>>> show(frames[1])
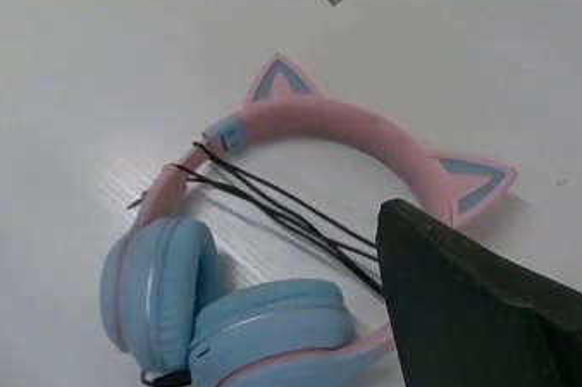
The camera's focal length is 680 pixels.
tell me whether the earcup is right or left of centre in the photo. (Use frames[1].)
Left.
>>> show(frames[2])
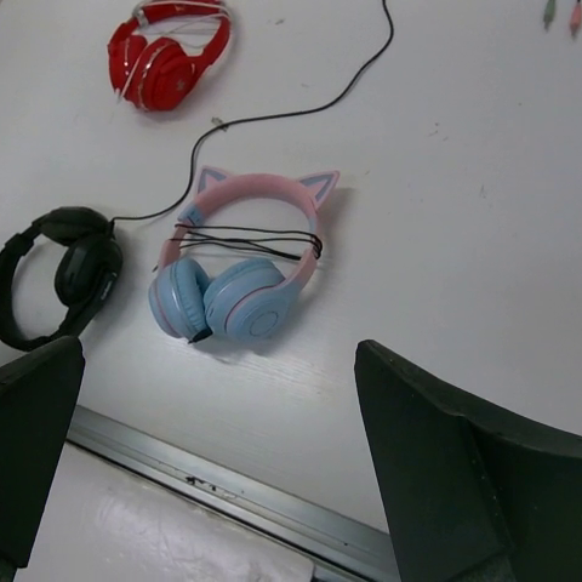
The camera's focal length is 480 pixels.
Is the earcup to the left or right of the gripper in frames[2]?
Left.
